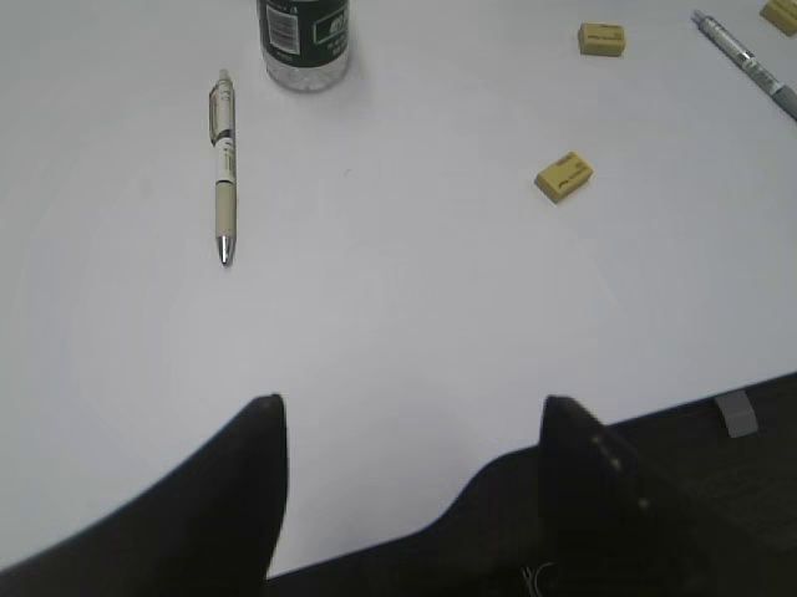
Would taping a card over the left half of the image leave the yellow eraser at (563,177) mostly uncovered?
Yes.
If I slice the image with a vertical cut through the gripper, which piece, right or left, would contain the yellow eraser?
Right.
